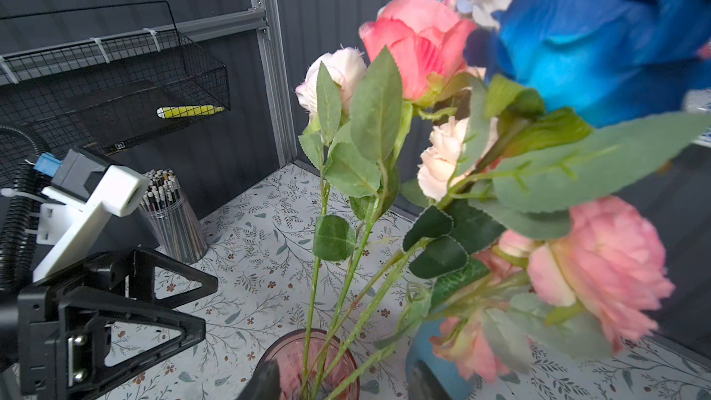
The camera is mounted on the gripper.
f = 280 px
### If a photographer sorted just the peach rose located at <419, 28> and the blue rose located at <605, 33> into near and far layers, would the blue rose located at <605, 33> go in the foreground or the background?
the foreground

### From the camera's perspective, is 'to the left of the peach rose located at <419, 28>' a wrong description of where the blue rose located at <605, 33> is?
yes

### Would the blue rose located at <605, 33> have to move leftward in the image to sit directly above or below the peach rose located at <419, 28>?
yes

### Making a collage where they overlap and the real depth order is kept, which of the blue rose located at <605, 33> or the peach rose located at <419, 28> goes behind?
the peach rose

